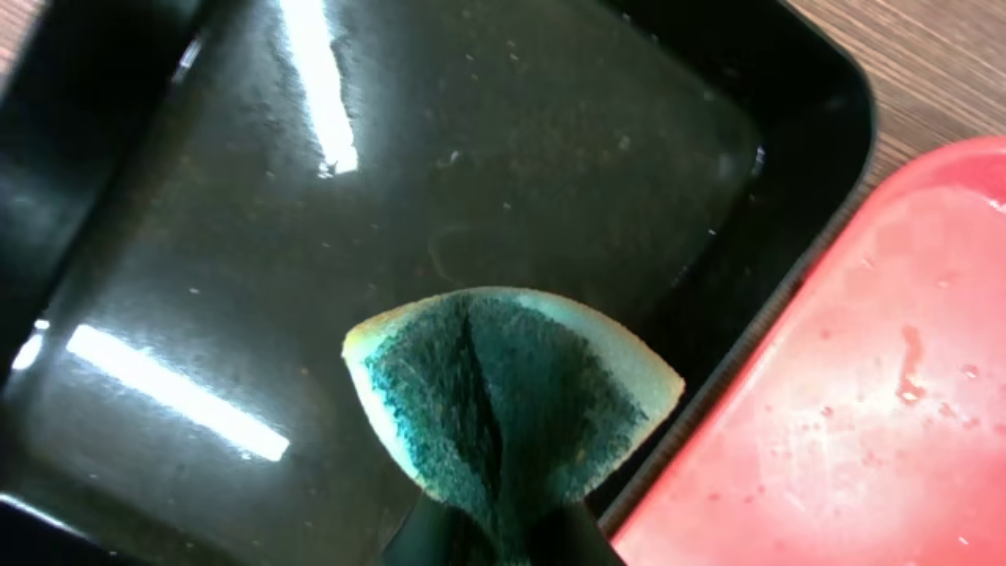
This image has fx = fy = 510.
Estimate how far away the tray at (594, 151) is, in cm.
15.1
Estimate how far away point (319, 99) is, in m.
0.159
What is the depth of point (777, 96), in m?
0.152
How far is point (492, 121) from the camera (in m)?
0.163
